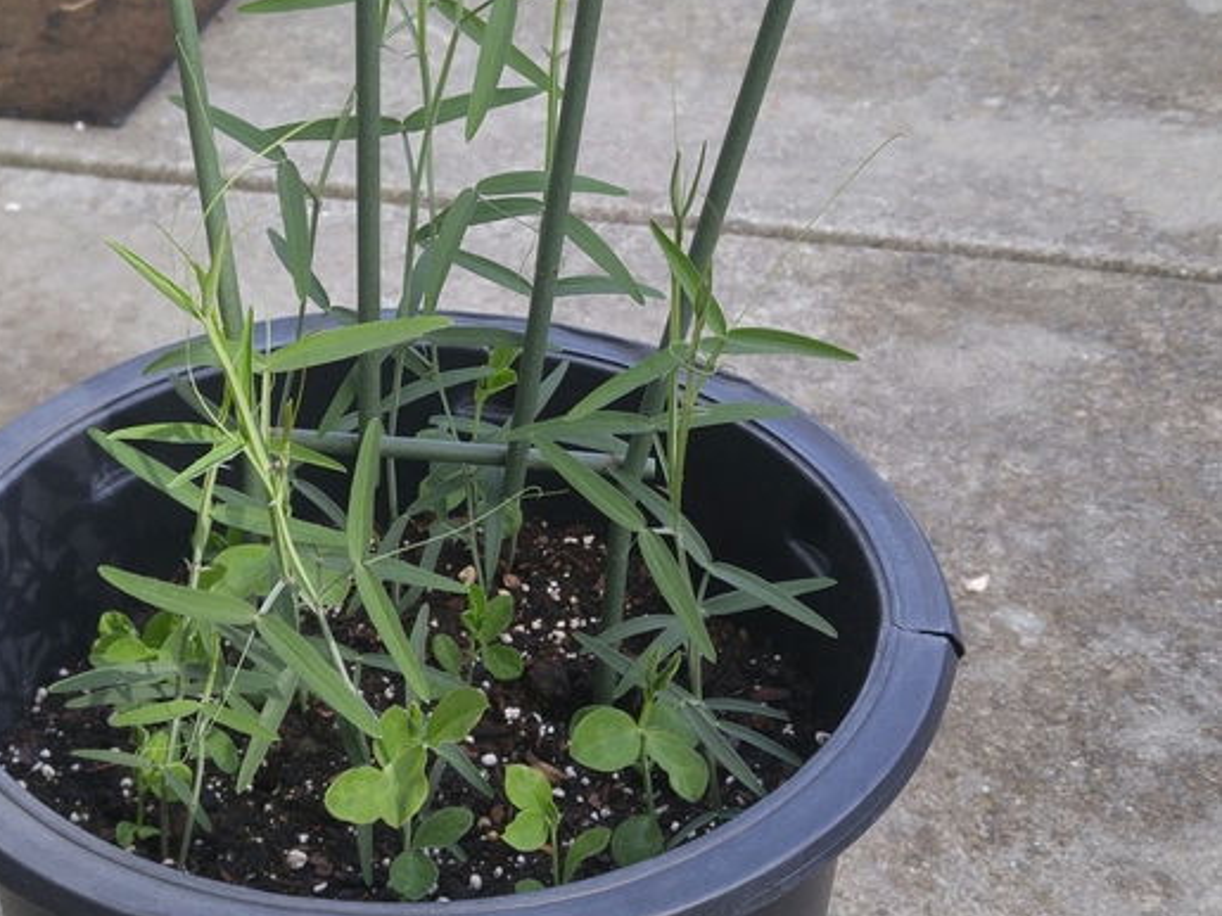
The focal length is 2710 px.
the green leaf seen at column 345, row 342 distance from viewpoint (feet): 2.3
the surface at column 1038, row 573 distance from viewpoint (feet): 4.0
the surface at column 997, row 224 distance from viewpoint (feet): 4.9
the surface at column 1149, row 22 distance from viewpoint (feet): 5.8
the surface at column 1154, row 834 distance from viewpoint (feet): 3.5
